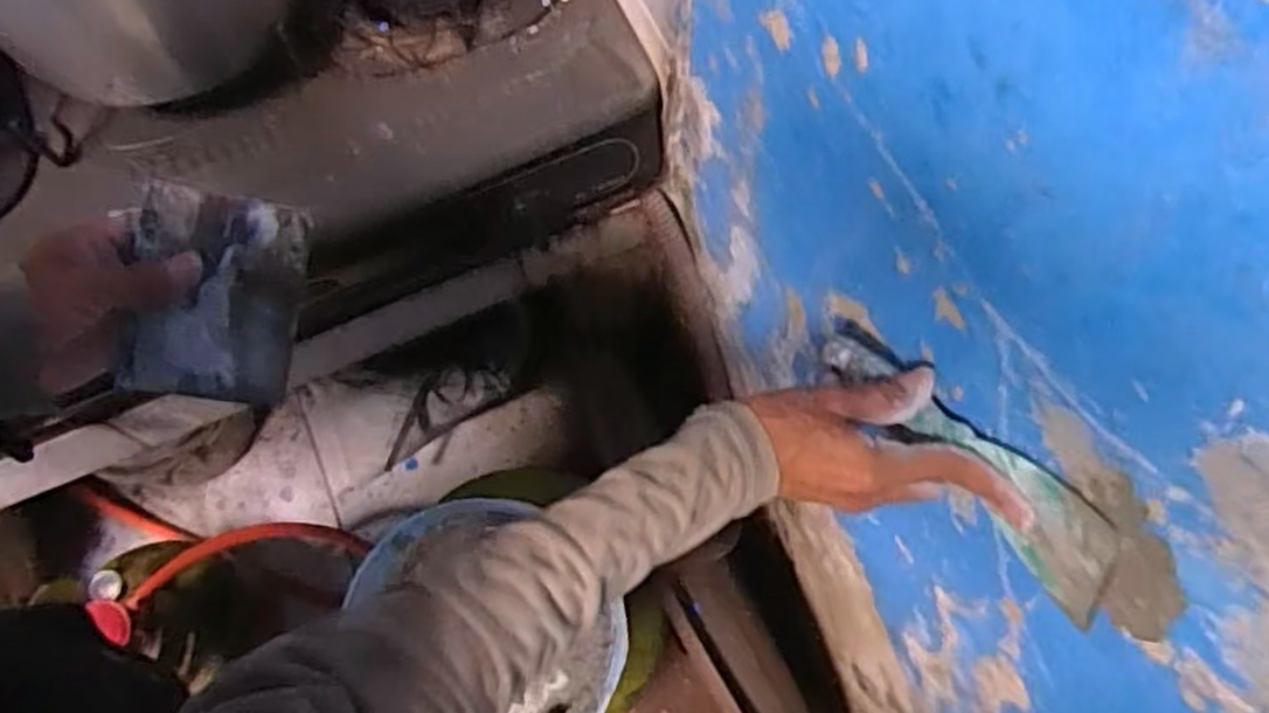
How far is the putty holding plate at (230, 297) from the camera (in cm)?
53.3
